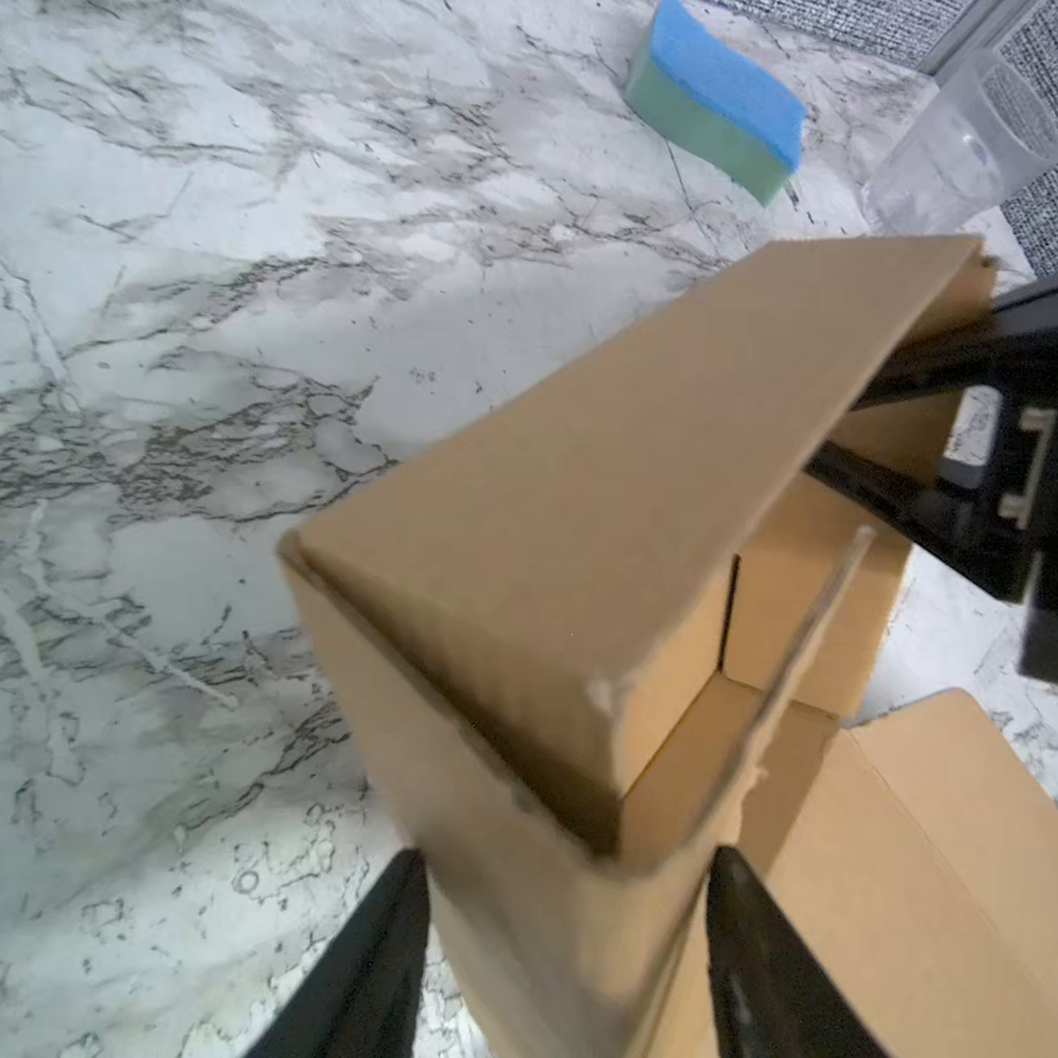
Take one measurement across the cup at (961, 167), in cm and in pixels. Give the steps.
True size ≈ 7.2 cm
Edge pixels: (917, 118), (995, 205)
Size in pixels = √((995 − 917)² + (205 − 118)²) = 117 px
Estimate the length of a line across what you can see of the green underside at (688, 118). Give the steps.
True size ≈ 11.1 cm
Edge pixels: (632, 65), (772, 197)
Size in pixels = √((772 − 632)² + (197 − 65)²) = 192 px
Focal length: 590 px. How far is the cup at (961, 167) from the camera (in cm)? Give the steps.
Distance = focal length × true size / size in pixels = 590 × 7.2 / 117 = 36.3 cm
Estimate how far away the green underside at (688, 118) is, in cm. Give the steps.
Distance = focal length × true size / size in pixels = 590 × 11.1 / 192 = 34.1 cm
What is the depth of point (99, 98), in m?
0.219
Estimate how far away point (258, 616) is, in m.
0.188
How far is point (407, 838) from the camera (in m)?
0.098
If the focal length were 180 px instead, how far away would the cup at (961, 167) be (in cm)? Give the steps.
Distance = focal length × true size / size in pixels = 180 × 7.2 / 117 = 11.1 cm
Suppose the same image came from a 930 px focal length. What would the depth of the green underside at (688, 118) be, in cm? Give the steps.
Distance = focal length × true size / size in pixels = 930 × 11.1 / 192 = 53.8 cm
